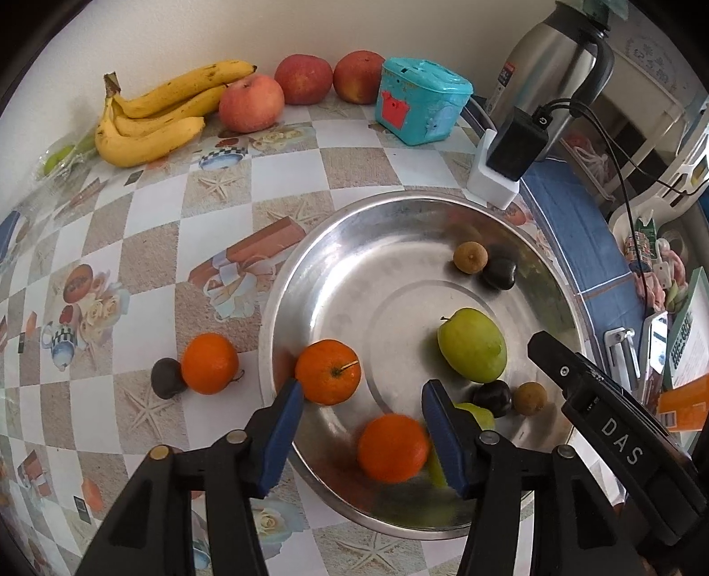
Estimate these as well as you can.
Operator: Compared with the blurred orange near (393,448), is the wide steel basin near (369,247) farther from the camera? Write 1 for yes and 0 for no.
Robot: 1
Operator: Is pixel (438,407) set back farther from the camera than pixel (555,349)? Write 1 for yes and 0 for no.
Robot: 0
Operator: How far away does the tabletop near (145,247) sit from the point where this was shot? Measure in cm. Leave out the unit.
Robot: 18.5
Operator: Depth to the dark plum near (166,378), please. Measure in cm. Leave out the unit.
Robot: 13.3
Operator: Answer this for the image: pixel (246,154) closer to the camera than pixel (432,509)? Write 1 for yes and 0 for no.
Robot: 0
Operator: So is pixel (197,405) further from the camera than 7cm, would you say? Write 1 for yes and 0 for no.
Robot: 1
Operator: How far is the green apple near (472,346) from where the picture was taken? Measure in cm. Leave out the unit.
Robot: 14.6
